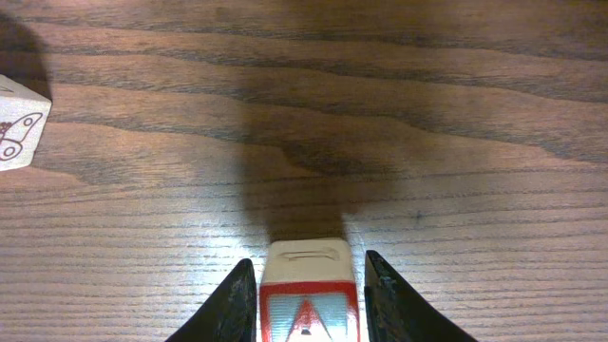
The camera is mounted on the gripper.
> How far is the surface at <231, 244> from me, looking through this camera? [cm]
Roughly 11.8cm from the viewpoint.
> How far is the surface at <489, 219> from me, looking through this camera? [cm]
Roughly 11.3cm from the viewpoint.
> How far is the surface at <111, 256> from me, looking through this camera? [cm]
Roughly 12.1cm from the viewpoint.
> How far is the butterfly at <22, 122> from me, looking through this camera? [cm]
Roughly 10.4cm from the viewpoint.
